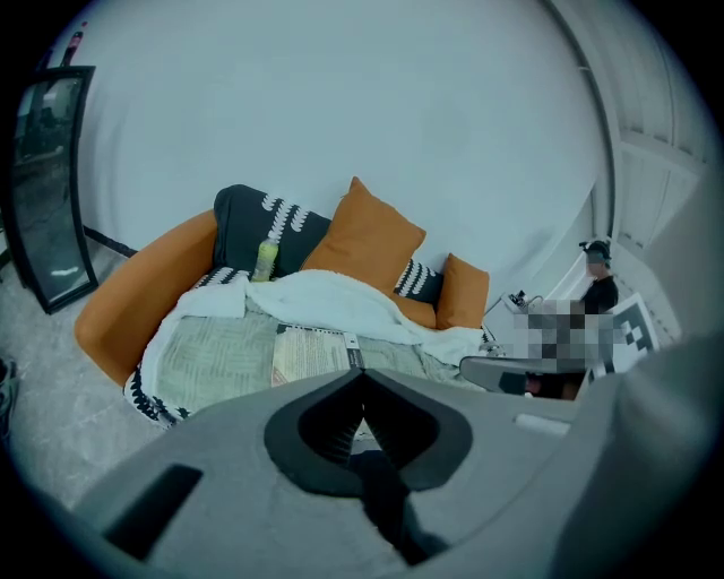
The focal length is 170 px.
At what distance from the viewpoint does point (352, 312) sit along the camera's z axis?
1.835ft

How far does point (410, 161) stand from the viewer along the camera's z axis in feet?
1.93

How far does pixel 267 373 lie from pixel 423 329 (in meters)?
0.65

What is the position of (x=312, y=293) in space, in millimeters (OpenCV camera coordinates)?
(-157, 24, 518)

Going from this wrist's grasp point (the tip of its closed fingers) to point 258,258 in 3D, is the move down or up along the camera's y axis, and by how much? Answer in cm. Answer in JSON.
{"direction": "up", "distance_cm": 14.9}

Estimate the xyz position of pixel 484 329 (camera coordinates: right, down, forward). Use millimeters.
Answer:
(821, 297, 998)

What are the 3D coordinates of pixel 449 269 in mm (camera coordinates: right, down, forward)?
(477, -90, 885)

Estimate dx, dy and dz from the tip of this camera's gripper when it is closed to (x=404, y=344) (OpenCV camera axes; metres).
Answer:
(0.167, 0.196, 0.587)

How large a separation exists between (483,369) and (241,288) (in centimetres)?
56.2

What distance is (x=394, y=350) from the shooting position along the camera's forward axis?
64.5cm

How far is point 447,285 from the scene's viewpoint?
0.89 metres

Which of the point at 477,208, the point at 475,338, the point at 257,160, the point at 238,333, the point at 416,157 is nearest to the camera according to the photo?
the point at 238,333

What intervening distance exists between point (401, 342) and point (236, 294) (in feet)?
2.03

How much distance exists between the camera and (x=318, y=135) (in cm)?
48.6

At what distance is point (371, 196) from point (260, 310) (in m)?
0.52

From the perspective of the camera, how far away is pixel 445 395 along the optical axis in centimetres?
6.7

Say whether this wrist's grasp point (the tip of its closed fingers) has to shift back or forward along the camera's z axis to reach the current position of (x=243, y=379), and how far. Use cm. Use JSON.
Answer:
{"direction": "forward", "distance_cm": 21.0}

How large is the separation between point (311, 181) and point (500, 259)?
1254mm

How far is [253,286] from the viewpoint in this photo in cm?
47.8

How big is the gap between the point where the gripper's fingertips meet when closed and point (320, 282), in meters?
0.44

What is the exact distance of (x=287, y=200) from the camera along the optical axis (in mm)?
600

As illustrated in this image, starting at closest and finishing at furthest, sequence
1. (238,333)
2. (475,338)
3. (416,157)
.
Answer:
1. (238,333)
2. (416,157)
3. (475,338)

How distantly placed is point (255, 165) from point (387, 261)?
24.41 inches

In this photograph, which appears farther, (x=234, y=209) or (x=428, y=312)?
(x=428, y=312)

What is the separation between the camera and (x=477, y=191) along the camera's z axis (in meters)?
0.70

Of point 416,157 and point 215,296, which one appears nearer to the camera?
point 215,296
